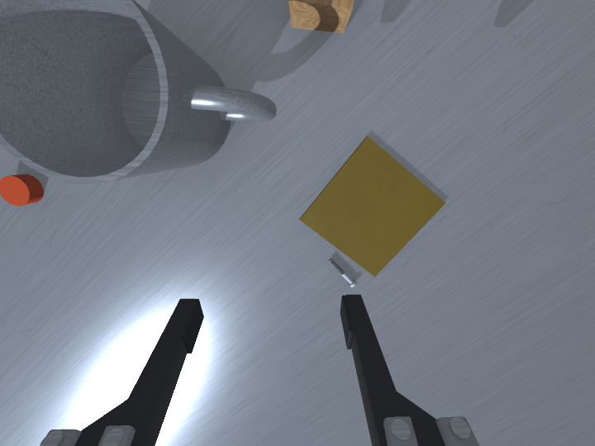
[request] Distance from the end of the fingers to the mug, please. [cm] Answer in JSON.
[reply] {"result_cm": 17.3}
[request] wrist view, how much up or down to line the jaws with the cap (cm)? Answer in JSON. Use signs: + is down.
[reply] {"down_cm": -0.7}
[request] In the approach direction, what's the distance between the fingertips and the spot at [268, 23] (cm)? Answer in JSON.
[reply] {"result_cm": 13.8}
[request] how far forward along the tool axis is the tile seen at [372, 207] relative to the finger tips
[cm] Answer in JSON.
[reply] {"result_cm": 10.0}
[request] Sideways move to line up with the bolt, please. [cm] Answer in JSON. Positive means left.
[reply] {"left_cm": -5.0}
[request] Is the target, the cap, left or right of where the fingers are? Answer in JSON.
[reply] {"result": "left"}
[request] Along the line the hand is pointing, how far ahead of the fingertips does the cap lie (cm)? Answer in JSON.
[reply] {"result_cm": 10.6}
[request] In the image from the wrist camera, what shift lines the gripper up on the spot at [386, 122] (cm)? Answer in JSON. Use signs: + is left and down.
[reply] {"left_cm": -7.6, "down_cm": -5.0}
